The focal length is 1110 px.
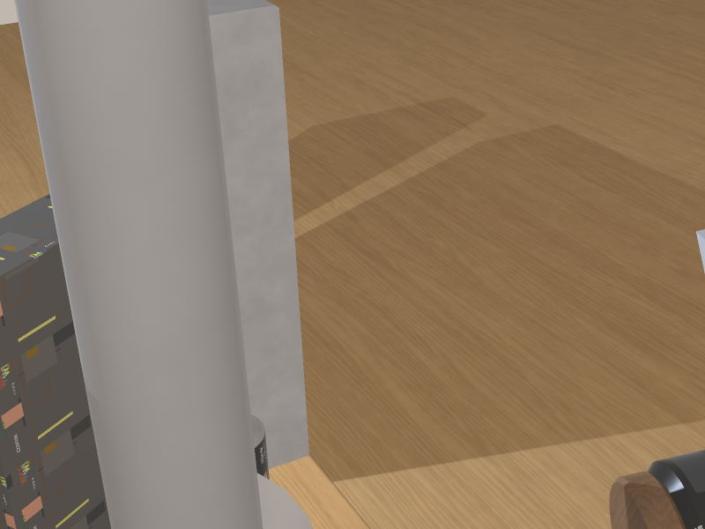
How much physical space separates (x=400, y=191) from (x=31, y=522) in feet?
8.00

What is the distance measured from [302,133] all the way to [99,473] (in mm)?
2841

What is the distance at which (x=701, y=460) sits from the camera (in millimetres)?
476

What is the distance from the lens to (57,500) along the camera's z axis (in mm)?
662

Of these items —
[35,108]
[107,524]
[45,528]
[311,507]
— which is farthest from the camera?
[311,507]

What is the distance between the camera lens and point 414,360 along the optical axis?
225.4 cm

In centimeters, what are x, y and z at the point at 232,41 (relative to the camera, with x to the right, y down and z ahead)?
(-16.9, -31.2, 155.2)

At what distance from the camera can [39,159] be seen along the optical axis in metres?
3.37

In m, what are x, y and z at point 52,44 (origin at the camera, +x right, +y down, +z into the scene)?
(-0.123, -0.090, 0.453)

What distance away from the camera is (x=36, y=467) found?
2.099ft

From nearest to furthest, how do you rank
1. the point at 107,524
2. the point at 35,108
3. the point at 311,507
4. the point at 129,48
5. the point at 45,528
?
1. the point at 129,48
2. the point at 35,108
3. the point at 45,528
4. the point at 107,524
5. the point at 311,507

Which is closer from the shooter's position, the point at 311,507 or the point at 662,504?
the point at 662,504

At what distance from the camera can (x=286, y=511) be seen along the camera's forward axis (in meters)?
0.65

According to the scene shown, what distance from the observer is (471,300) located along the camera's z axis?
8.107 ft

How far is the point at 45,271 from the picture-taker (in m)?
0.61

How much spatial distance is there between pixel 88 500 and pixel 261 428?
0.409ft

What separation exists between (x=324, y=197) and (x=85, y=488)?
2.36 meters

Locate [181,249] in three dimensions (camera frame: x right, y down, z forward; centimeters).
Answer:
(-7.7, -0.7, 49.8)

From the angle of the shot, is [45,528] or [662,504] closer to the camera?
[662,504]

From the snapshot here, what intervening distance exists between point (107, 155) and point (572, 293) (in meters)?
2.10

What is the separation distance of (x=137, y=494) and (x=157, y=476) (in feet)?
0.06

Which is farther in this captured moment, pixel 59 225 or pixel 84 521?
pixel 84 521

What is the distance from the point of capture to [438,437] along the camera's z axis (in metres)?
2.01
